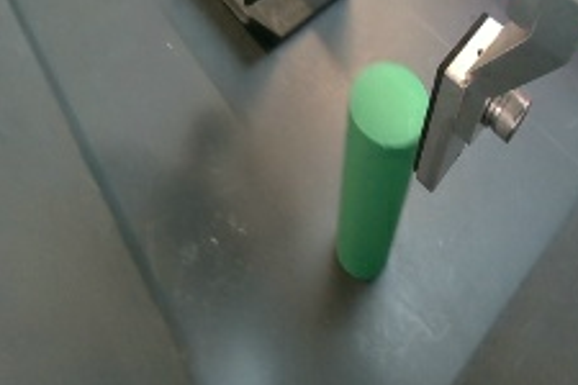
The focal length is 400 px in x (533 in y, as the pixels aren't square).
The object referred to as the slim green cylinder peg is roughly 10.3 centimeters long.
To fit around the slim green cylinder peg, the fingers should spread 2.6 centimeters.
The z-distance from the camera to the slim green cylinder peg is 15.8 centimeters.
